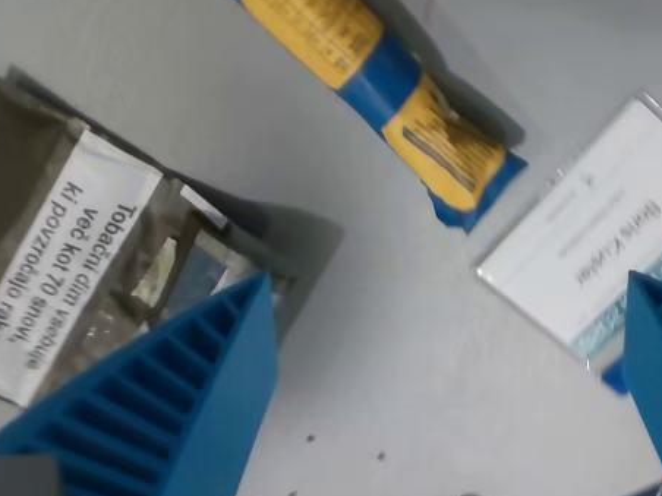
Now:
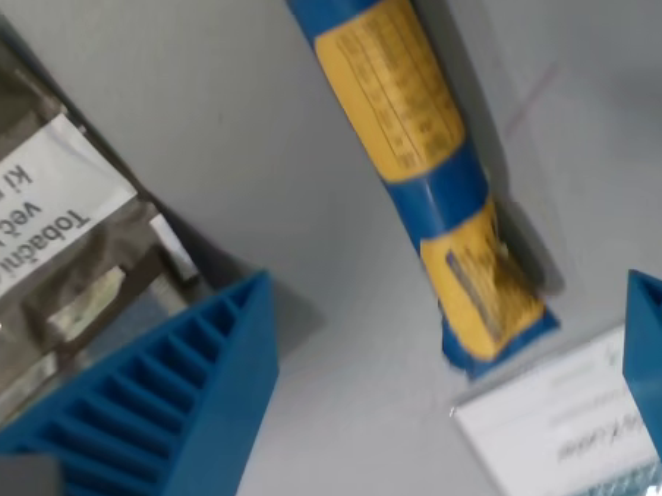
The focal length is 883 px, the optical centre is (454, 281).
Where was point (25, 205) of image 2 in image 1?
[85, 211]
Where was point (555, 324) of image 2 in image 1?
[524, 164]
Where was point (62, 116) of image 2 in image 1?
[86, 131]
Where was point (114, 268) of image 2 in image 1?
[167, 239]
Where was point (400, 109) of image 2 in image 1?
[319, 24]
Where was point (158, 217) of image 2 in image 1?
[185, 187]
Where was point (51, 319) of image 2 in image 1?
[135, 293]
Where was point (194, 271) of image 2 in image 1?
[225, 220]
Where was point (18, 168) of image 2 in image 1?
[69, 184]
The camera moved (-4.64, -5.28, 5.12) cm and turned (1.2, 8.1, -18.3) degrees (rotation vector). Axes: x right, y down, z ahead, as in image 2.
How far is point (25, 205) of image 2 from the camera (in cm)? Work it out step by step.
Same point in image 1: (85, 211)
Lens distortion: small
Without the rotation = (85, 211) rotated by (-1.2, -8.1, 18.3) degrees = (-27, 85)
Disparity in y = 85 - 205 = -120 px
Pixels from centre = 85 - 281 = -196 px
Depth = (focal length * move down - pixels from centre * move ahead) / disparity = (883 * (-5.28) - (-196) * 5.12) / (-120) = (-4662.24 - (-1003.52)) / (-120) = -3658.72 / (-120) = 30.5 cm
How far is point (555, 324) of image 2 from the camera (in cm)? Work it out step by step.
Same point in image 1: (524, 164)
Lens distortion: small
Without the rotation = (524, 164) rotated by (-1.2, -8.1, 18.3) degrees = (431, 191)
Disparity in y = 191 - 324 = -133 px
Pixels from centre = 191 - 281 = -90 px
Depth = (focal length * move down - pixels from centre * move ahead) / disparity = (883 * (-5.28) - (-90) * 5.12) / (-133) = (-4662.24 - (-460.8)) / (-133) = -4201.44 / (-133) = 31.6 cm
